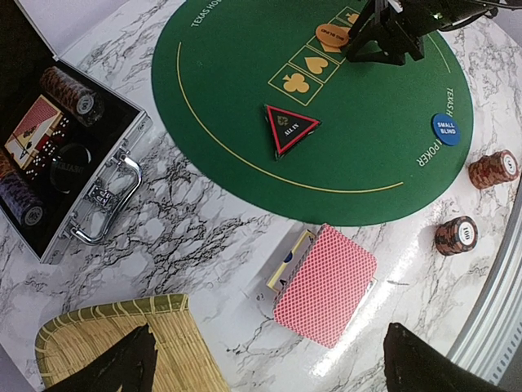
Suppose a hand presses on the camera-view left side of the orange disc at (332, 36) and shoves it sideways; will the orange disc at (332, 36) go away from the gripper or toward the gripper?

away from the gripper

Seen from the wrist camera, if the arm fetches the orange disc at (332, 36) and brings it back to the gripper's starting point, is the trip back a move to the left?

yes

